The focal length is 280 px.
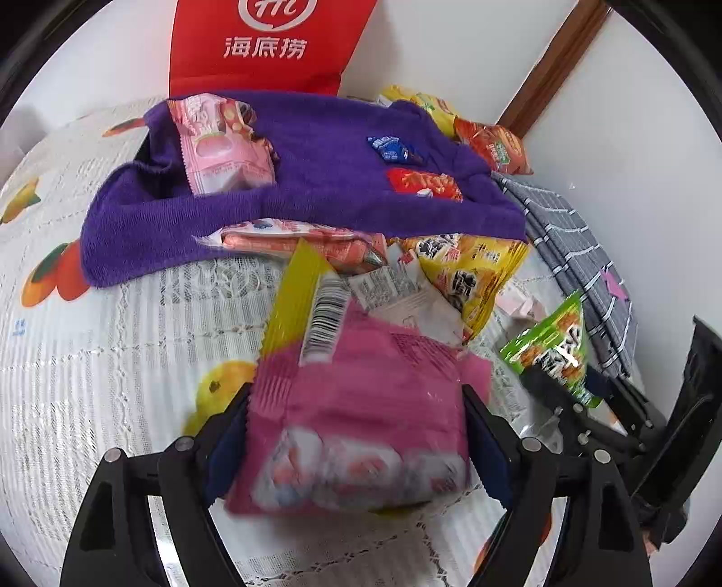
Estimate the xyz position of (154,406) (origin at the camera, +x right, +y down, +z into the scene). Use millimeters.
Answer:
(-92, 42, 95)

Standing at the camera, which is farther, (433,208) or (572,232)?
(572,232)

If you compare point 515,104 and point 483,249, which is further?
point 515,104

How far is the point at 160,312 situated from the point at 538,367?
22.7cm

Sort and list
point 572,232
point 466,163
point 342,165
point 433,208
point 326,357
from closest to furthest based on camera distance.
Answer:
point 326,357, point 433,208, point 342,165, point 466,163, point 572,232

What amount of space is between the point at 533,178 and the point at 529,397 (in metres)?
0.617

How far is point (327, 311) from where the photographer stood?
0.099 meters

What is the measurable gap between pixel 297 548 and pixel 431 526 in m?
0.065

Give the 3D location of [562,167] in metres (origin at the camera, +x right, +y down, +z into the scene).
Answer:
(0.472, -0.338, 0.442)

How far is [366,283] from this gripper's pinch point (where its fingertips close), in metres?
0.054

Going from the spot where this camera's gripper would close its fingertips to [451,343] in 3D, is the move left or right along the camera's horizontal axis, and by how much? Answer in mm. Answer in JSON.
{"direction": "right", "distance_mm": 53}

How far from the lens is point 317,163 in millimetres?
212

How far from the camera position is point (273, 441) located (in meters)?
0.079

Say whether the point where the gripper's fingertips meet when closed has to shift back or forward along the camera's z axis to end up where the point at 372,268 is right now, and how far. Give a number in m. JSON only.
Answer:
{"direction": "forward", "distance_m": 0.024}

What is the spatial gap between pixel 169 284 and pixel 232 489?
0.361ft

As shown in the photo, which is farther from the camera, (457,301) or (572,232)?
(572,232)

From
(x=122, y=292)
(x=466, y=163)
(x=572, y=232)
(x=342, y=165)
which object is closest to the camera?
(x=122, y=292)

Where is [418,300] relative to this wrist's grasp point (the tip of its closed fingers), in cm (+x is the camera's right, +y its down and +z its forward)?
(3.5, -4.2, 2.5)

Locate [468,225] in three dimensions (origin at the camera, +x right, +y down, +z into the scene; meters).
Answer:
(0.093, -0.074, 0.211)

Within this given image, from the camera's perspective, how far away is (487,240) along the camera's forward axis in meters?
0.145

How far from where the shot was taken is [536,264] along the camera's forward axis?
0.263 metres

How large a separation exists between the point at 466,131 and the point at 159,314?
46.4cm

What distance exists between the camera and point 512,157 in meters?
0.364

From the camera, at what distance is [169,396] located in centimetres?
10.1

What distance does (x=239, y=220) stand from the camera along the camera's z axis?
0.126 metres

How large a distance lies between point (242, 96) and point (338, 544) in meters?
0.367

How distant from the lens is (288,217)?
14.0 centimetres
